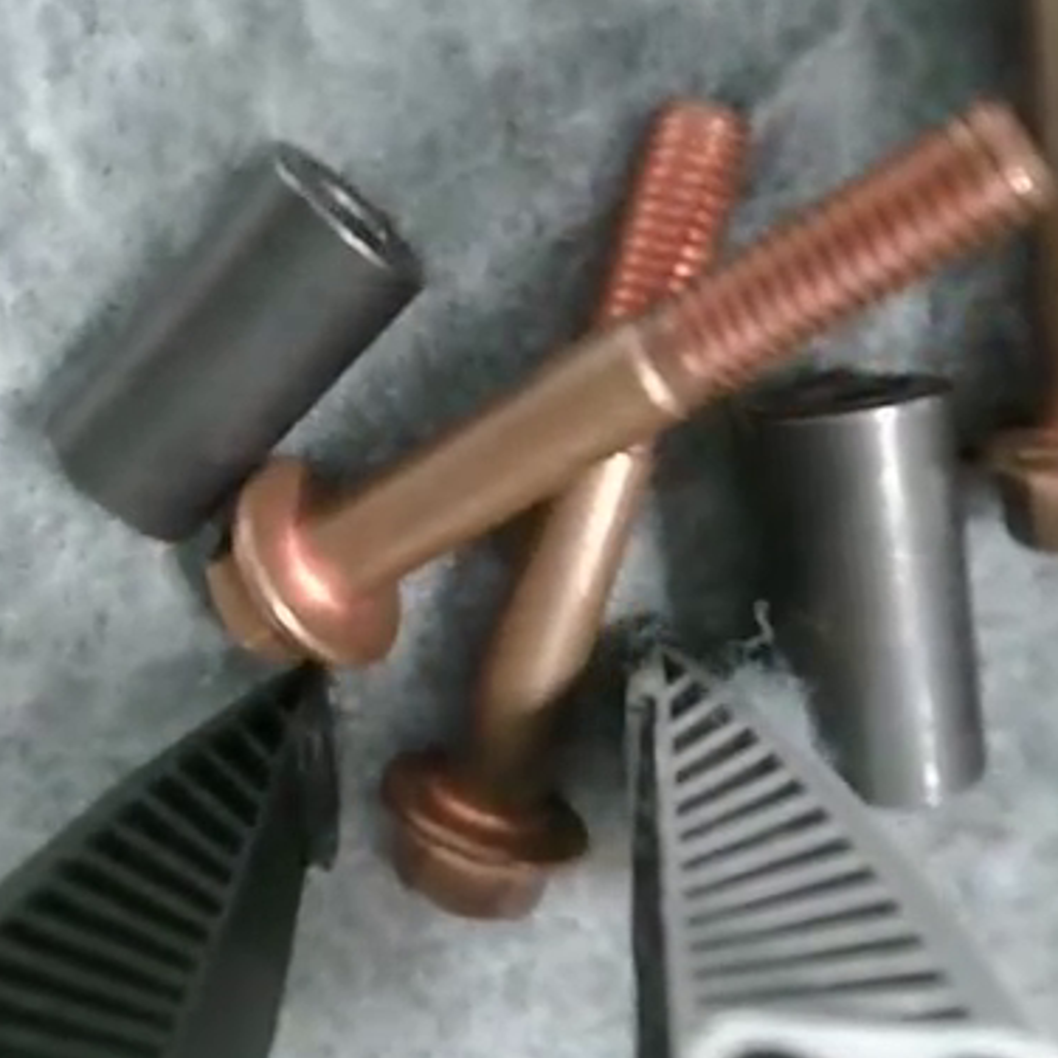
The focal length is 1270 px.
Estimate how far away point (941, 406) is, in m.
0.095
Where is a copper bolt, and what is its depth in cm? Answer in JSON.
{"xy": [547, 612], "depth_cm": 11.0}
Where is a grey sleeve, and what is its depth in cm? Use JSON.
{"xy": [873, 581], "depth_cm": 9.7}
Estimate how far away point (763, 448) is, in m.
0.100
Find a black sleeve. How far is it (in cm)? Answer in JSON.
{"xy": [234, 341], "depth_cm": 10.8}
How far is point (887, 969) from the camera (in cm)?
8.0
